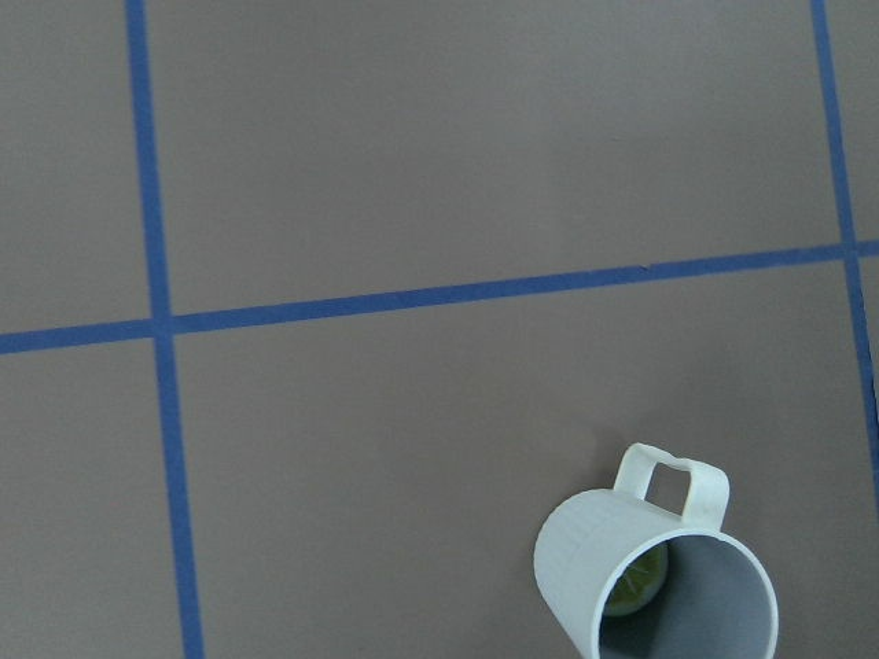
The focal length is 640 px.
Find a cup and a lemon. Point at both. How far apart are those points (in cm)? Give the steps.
Cup: at (716, 607), depth ~ 30.2 cm
Lemon: at (642, 577), depth ~ 34.5 cm
Difference in the image plane ~ 2.2 cm
Depth difference = 34.5 - 30.2 = 4.3 cm
Distance = sqrt(difference in the image plane**2 + depth difference**2) = sqrt(2.2**2 + 4.3**2) = 4.8 cm
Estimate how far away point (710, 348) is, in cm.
37.1
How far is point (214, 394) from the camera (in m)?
0.33
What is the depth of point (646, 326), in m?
0.37
